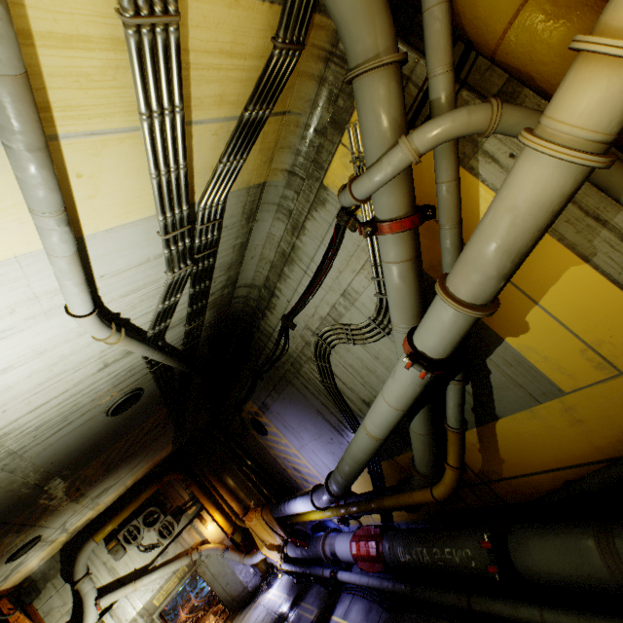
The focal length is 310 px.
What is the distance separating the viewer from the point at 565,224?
3.27 meters

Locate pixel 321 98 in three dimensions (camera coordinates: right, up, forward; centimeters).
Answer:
(14, 282, 413)

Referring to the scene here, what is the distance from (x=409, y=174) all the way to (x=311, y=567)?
39.9ft

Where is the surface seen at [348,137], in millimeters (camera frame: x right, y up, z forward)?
(498, 2308, 4137)

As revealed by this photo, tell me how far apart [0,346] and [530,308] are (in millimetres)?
6160

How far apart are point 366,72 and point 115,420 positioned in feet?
27.2

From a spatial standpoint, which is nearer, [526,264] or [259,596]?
[526,264]

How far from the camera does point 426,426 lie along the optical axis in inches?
197

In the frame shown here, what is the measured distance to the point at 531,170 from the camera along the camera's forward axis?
7.52 ft

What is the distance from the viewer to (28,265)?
2998 millimetres

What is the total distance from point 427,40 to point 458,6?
33cm

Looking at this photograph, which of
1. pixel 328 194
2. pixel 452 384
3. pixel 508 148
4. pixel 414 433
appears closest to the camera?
pixel 508 148

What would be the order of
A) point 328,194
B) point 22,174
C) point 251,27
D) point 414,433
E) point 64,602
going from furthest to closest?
point 64,602 → point 414,433 → point 328,194 → point 251,27 → point 22,174

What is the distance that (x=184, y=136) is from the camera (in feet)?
10.1

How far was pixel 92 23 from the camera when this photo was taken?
2107 mm

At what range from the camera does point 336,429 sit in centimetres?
814

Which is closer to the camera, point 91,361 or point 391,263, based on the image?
point 391,263

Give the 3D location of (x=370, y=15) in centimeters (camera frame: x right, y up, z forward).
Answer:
(53, 264, 278)

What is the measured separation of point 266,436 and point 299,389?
4213 millimetres

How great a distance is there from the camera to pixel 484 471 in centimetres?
566

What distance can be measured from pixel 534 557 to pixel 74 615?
54.1ft

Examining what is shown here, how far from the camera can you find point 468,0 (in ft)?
8.97

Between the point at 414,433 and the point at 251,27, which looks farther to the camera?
the point at 414,433
